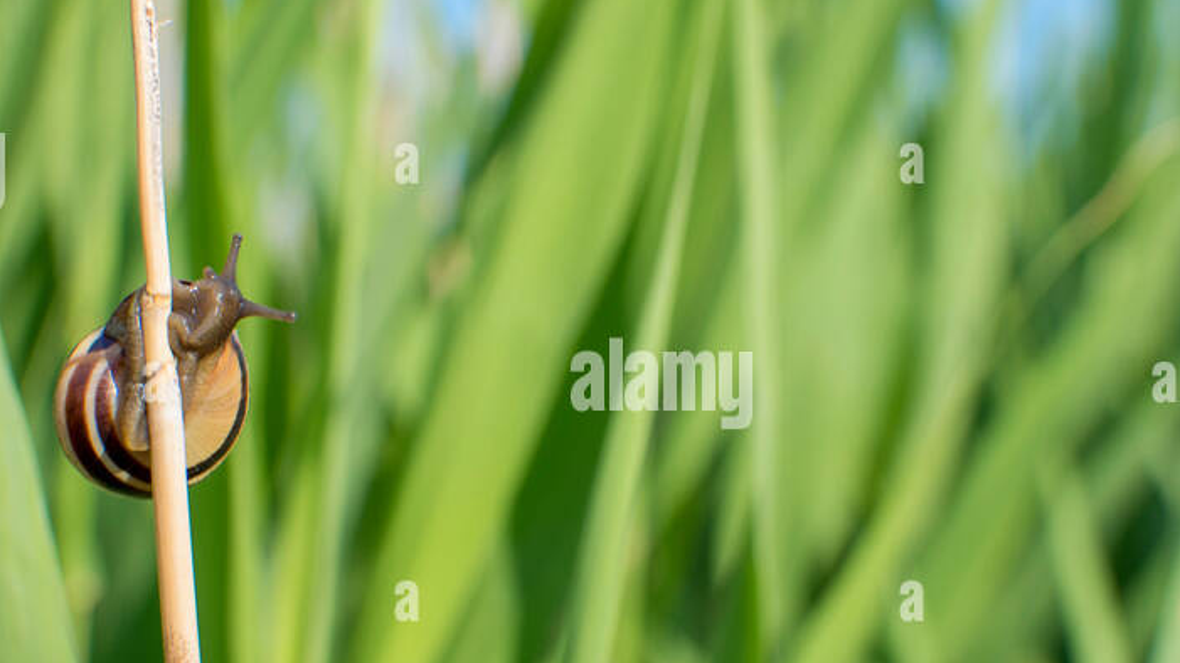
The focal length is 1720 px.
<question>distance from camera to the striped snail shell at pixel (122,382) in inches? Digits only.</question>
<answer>7</answer>
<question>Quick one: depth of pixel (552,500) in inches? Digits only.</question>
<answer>10</answer>
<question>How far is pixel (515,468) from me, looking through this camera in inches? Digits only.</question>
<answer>9</answer>
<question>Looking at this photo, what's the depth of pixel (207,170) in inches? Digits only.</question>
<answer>9</answer>
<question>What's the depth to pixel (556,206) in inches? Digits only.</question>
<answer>10</answer>
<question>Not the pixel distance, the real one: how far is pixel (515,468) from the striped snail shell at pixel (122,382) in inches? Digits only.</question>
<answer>3</answer>
